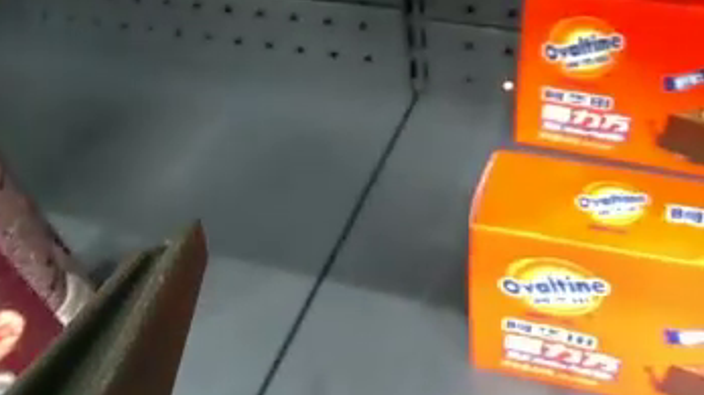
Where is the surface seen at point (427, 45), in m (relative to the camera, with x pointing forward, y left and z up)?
(0.402, -0.046, 0.089)

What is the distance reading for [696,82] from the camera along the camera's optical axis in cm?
31.0

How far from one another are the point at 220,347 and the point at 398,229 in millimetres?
106

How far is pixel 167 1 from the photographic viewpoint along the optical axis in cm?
46.2

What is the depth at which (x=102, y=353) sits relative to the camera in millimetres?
90

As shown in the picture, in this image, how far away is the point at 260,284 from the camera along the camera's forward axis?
13.43 inches

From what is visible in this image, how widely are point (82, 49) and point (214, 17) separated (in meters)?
0.119

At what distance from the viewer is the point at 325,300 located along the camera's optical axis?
0.326 metres

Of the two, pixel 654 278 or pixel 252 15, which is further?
pixel 252 15

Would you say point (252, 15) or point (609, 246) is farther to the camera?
point (252, 15)

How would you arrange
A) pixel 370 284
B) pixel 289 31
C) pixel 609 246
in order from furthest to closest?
1. pixel 289 31
2. pixel 370 284
3. pixel 609 246

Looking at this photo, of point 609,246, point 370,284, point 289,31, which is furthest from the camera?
point 289,31

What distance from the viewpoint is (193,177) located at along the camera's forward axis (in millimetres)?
407

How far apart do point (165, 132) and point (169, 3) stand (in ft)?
0.291

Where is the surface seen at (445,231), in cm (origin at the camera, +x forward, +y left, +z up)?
(34.4, -4.9, -1.8)

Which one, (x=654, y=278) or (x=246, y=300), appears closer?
(x=654, y=278)

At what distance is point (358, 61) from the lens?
430 mm

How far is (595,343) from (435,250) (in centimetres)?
11.0

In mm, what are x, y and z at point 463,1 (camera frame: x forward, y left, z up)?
(373, -62, 107)

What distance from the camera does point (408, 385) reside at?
11.30 inches

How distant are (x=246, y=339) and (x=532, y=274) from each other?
15.2cm

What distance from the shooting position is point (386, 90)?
43.0cm

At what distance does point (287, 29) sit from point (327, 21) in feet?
0.097
